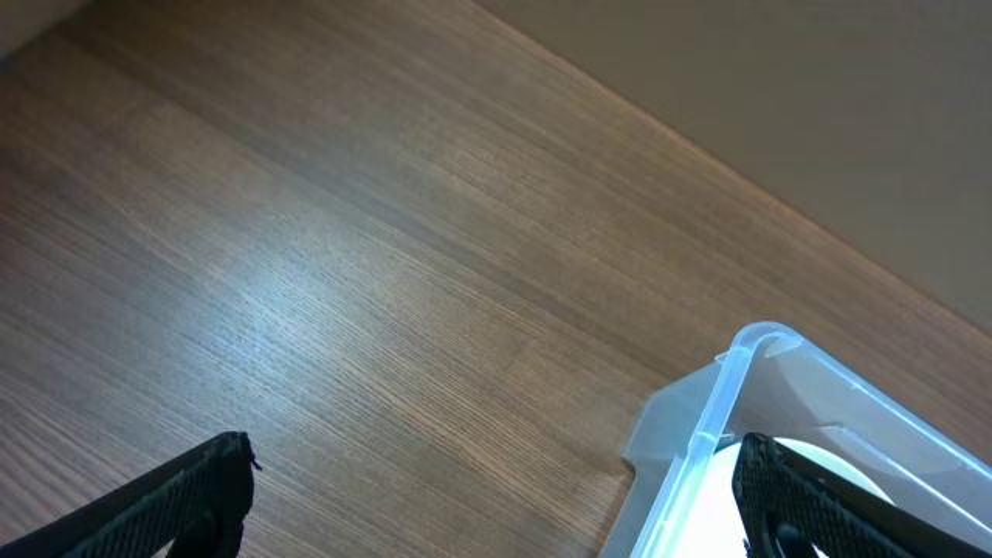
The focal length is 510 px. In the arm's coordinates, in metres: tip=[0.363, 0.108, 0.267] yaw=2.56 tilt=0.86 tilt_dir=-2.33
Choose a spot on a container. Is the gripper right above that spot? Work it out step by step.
Container: pixel (777, 389)
Where the gripper would land: (414, 474)
Gap right in the picture ~ 0.228 m
Gap up in the picture ~ 0.053 m
Picture right, in the arm's axes = (cos(yaw), sin(yaw)) = (cos(2.56), sin(2.56)) = (-0.836, 0.549)
Picture up, in the arm's axes = (-sin(yaw), cos(yaw)) = (-0.549, -0.836)
Move = gap right * picture right + gap up * picture up = 0.228 * (-0.836, 0.549) + 0.053 * (-0.549, -0.836) = (-0.220, 0.081) m
New position = tip + move = (0.363, 0.108) + (-0.220, 0.081) = (0.143, 0.189) m
Length of the move = sqrt((-0.220)**2 + 0.081**2) = 0.234 m
Lined up (within 0.02 m)? 0.234 >= 0.02, so no
